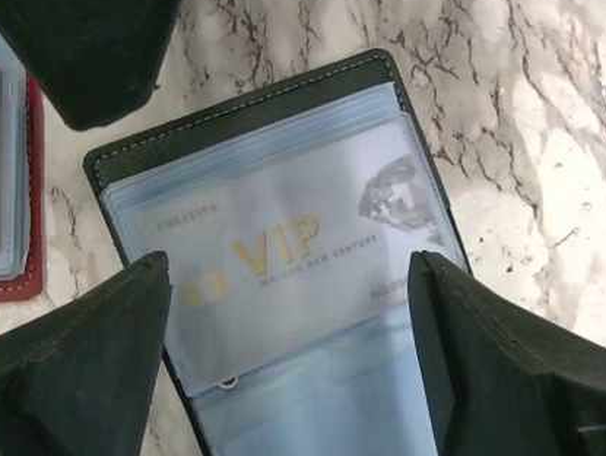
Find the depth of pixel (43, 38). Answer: 74 mm.
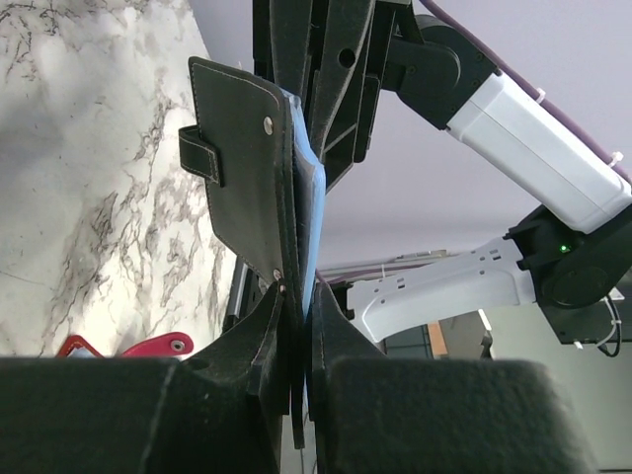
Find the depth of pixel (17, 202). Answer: 203 mm.
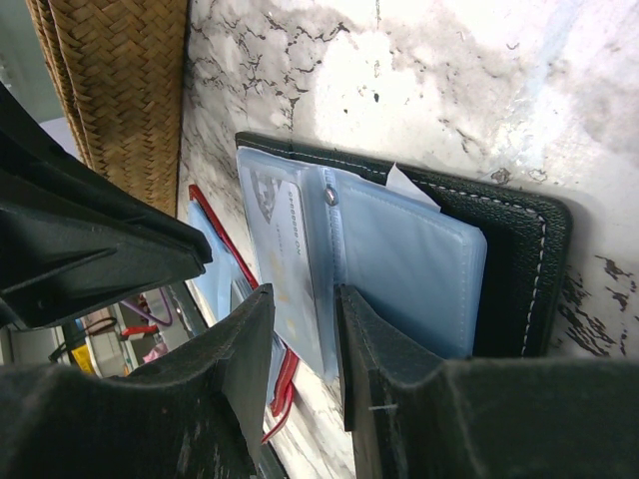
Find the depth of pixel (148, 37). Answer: 200 mm.
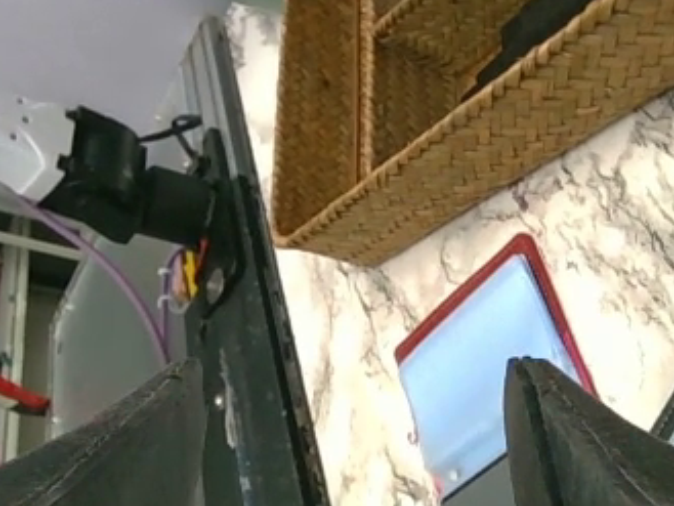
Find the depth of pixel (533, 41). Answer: 374 mm.
